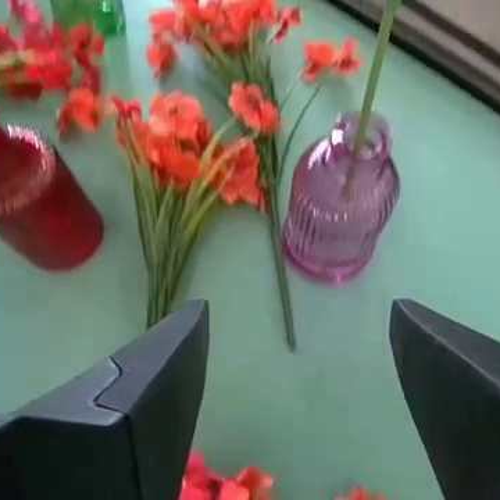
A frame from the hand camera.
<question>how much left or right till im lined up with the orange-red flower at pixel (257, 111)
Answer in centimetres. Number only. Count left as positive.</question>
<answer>1.9</answer>
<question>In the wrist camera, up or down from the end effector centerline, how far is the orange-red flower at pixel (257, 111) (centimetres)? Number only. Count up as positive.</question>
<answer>3.3</answer>
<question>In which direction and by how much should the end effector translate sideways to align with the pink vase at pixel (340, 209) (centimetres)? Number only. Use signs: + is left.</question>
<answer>-2.8</answer>
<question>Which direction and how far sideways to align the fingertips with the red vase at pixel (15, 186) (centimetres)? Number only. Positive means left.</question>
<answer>14.7</answer>
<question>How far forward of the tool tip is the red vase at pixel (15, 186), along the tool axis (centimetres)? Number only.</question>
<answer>14.1</answer>
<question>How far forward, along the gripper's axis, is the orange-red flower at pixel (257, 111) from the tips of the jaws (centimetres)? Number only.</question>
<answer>24.5</answer>
